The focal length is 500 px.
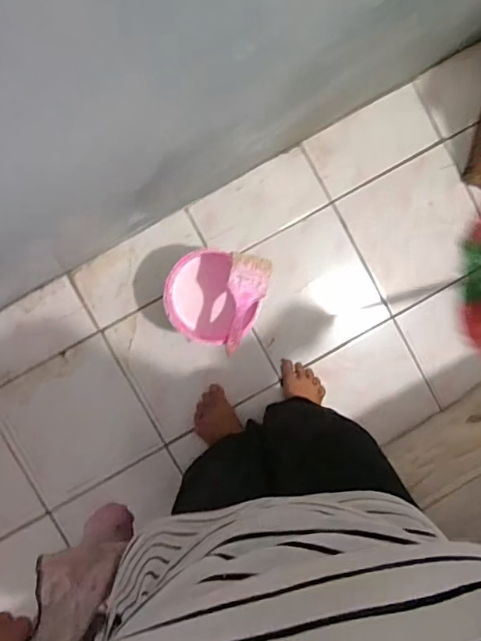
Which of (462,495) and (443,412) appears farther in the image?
(443,412)

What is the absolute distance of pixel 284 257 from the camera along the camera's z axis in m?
1.064

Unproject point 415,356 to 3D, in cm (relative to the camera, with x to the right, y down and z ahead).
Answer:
(37.9, 7.6, 107.5)

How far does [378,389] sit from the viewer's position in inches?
42.97

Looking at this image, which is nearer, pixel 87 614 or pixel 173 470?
pixel 87 614

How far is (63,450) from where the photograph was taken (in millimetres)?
1052

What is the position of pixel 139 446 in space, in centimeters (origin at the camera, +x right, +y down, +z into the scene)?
(-21.2, 26.2, 105.2)

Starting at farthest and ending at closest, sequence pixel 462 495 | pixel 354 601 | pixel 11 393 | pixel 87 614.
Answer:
pixel 11 393
pixel 462 495
pixel 87 614
pixel 354 601

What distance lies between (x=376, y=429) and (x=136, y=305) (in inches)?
23.15

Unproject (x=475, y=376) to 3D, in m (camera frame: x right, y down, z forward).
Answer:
(0.502, 0.119, 1.065)

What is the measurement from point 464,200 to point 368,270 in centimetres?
25.2

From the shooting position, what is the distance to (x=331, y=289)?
107.5 cm

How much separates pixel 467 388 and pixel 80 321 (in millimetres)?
834

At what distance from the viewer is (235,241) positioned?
1065mm

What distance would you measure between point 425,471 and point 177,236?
66.1 centimetres

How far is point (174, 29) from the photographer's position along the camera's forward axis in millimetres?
661

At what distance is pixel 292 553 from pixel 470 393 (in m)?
0.909

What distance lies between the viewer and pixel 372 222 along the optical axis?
1.048 m

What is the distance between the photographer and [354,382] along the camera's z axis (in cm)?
108.9

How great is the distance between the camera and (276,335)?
3.520 ft

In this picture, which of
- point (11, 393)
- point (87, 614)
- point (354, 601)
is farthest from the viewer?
point (11, 393)

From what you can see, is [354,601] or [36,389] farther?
[36,389]

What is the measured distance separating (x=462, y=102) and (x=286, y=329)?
60.3 cm
